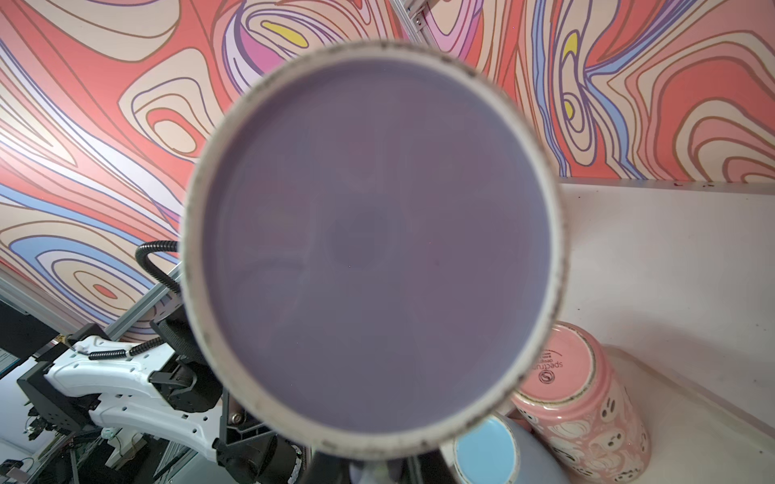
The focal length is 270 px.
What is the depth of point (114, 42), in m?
0.532
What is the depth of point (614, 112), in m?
0.445
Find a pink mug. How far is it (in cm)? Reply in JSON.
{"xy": [571, 399], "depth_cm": 20.4}
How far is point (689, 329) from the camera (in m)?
0.282
